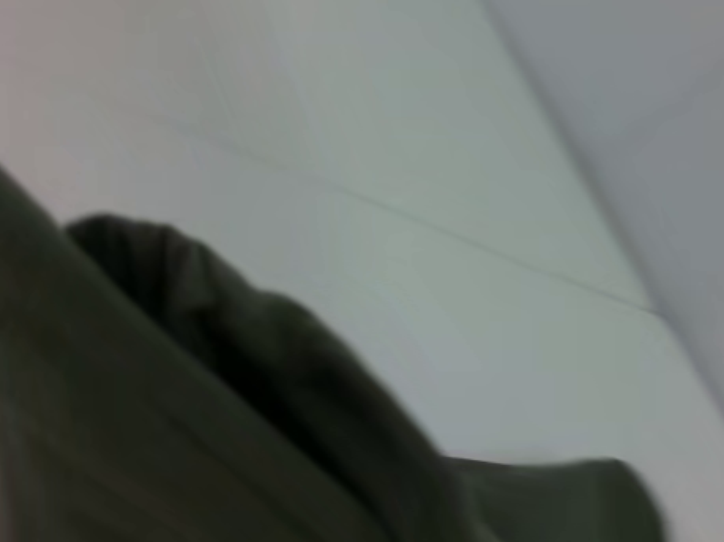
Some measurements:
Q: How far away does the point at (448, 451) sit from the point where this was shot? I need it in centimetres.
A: approximately 50.4 cm
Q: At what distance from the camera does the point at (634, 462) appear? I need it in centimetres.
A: approximately 68.8 cm
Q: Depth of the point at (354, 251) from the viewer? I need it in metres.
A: approximately 0.566 m
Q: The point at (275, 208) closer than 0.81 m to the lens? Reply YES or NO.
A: YES
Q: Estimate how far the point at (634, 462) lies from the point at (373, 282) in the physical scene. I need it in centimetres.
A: approximately 26.3 cm
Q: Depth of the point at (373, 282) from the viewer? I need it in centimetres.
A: approximately 55.8 cm
